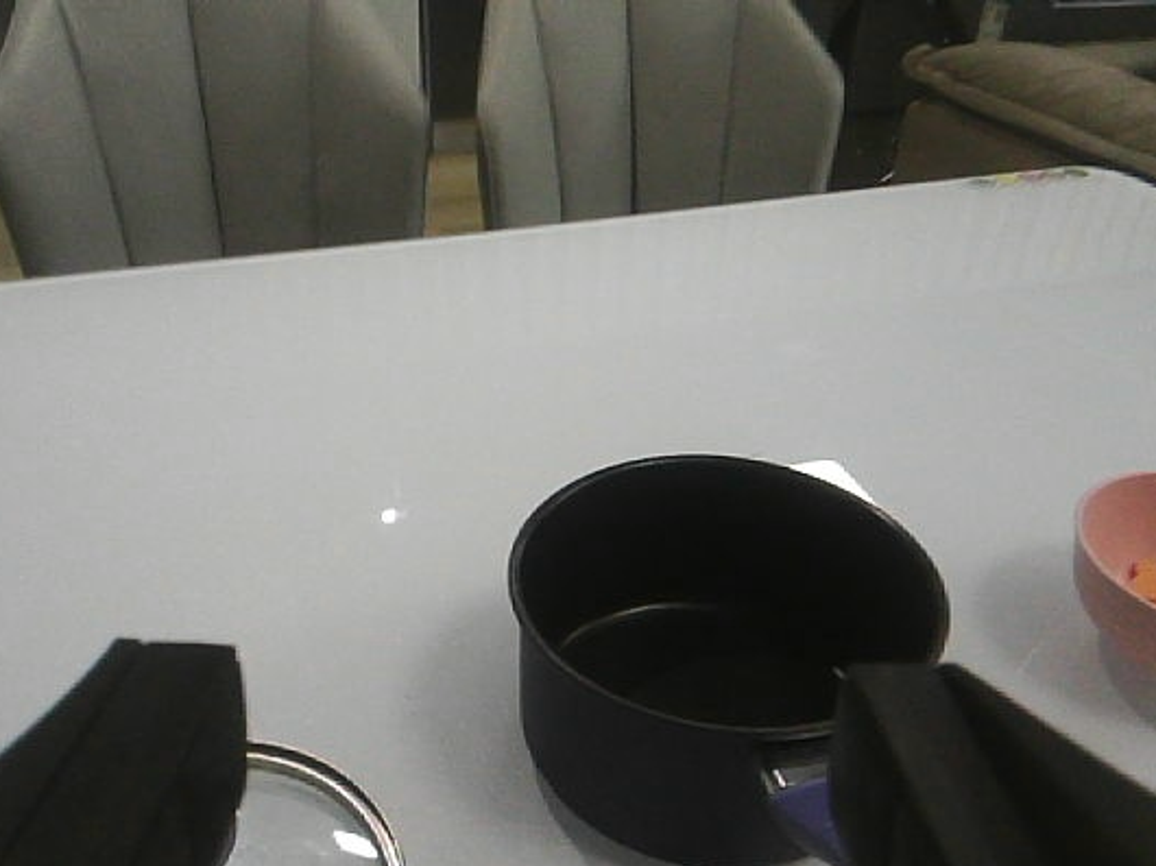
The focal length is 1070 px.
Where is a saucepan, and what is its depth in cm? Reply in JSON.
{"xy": [696, 594], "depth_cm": 52.0}
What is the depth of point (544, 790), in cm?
44.1
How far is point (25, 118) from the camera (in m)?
1.138
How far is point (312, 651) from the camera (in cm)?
50.8
